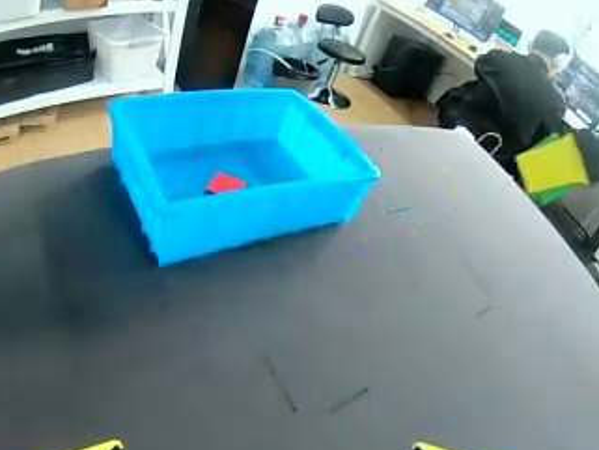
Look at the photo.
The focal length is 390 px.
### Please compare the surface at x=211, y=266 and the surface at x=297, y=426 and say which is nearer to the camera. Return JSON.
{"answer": "surface at x=297, y=426"}

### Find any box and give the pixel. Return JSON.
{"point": [267, 213]}

